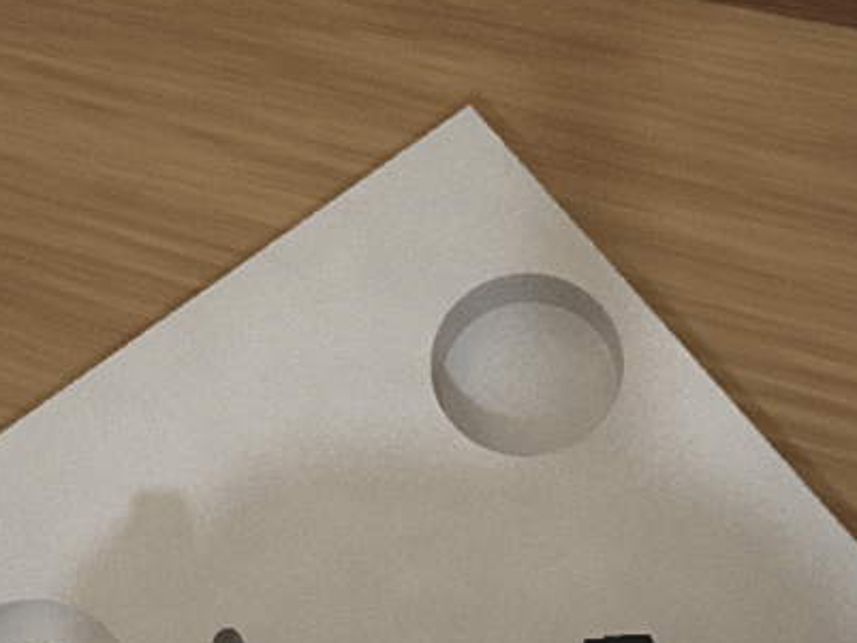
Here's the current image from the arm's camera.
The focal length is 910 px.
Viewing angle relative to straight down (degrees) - 21 degrees
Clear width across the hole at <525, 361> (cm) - 3 cm
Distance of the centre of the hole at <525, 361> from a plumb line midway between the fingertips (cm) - 6 cm
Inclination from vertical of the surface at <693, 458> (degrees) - 90 degrees
